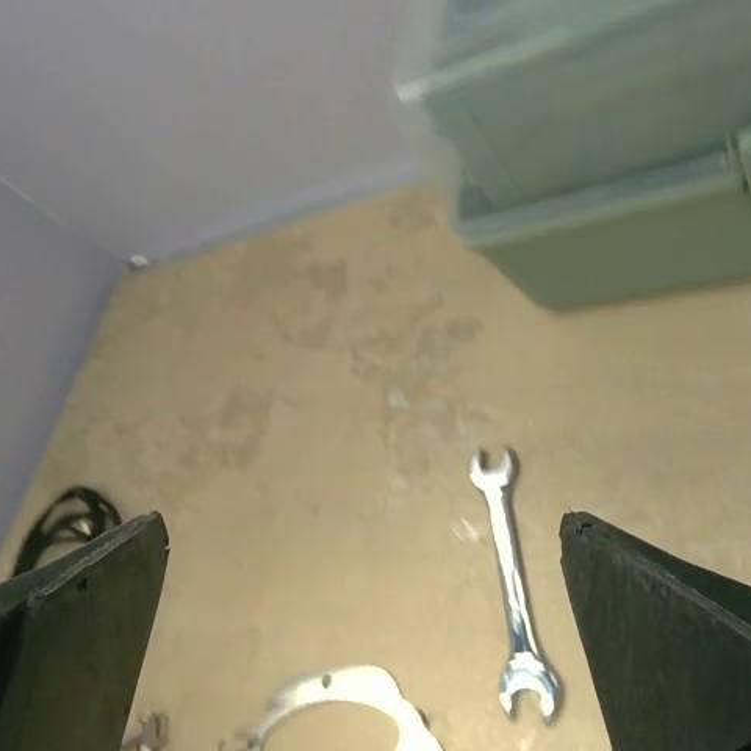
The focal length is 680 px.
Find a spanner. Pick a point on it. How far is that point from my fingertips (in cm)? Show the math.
Where the fingertips would meet: pixel (363, 505), depth ≈ 14.8 cm
Spanner: pixel (528, 676), depth ≈ 38.3 cm
Ahead = object depth - fingertip depth = 38.3 - 14.8 = 23.5 cm
Right of the fingertips ≈ 9.0 cm
Down from the fingertips ≈ 13.9 cm
Total distance = √(ahead² + right² + down²) = √(23.5² + 9.0² + 13.9²) = 28.7 cm
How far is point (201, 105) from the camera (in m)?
0.68
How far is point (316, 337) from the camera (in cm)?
64.2
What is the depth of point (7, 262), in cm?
87.0
